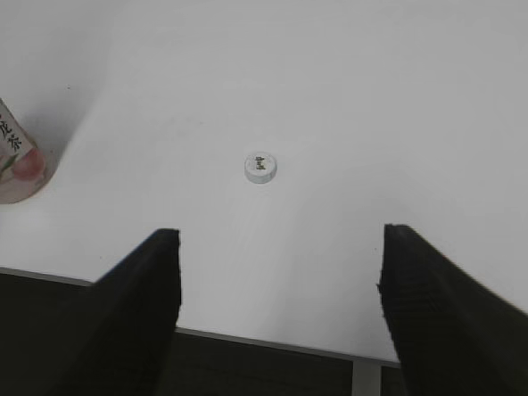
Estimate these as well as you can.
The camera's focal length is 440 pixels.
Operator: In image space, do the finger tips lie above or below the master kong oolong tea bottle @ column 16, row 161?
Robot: below
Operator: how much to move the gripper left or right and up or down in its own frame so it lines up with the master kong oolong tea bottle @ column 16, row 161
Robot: 21.8 centimeters to the left; 7.5 centimeters down
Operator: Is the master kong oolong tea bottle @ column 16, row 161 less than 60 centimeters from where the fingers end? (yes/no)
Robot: yes
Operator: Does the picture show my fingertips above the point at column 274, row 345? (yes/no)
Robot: yes
